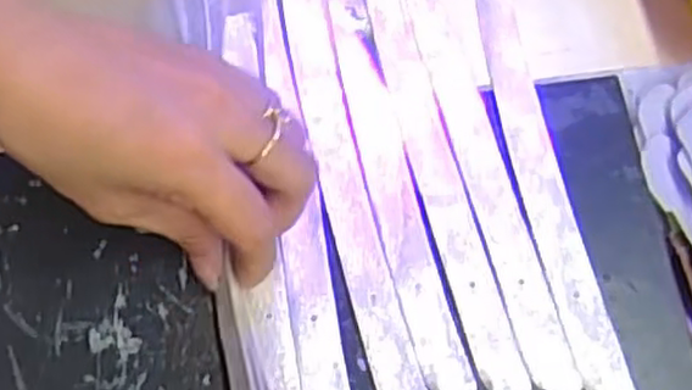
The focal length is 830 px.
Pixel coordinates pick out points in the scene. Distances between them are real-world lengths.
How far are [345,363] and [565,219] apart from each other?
0.358 ft

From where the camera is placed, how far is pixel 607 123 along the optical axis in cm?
36.4

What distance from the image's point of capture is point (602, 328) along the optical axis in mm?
332

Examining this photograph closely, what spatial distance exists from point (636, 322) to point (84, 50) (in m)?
0.234

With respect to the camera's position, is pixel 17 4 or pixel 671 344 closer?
pixel 17 4

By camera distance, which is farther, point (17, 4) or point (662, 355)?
point (662, 355)

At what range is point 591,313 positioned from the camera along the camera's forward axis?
13.13 inches

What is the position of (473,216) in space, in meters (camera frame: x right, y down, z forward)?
(0.053, 0.009, 0.346)

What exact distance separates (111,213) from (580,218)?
0.189m

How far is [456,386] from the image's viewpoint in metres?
0.324

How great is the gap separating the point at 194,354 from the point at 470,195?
0.427 ft

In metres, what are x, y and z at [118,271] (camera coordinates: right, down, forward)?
(-0.093, 0.031, 0.337)

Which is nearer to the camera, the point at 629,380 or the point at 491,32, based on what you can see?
the point at 629,380

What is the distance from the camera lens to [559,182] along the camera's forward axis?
35.3 cm

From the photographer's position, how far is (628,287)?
1.112 ft

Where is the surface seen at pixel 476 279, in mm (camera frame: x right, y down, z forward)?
(53, 34, 337)

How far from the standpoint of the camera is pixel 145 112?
0.861ft

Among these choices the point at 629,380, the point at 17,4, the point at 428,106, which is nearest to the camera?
the point at 17,4

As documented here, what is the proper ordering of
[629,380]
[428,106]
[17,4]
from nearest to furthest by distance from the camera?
[17,4] < [629,380] < [428,106]

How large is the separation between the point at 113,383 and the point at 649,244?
0.223 m

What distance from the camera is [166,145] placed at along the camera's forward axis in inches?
10.28

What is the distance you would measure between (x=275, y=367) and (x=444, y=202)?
97 millimetres

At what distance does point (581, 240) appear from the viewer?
34.4cm
